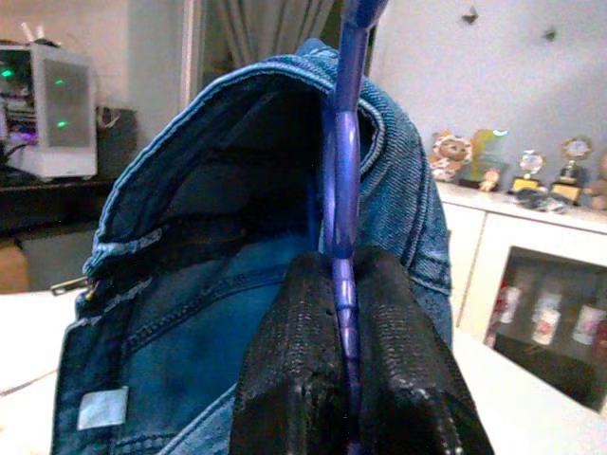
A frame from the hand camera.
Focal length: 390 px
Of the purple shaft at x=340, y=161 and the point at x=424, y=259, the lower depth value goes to the purple shaft at x=340, y=161.
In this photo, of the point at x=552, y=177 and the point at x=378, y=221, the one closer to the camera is the point at x=378, y=221.
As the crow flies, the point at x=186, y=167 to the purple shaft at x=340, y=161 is 0.076 m.
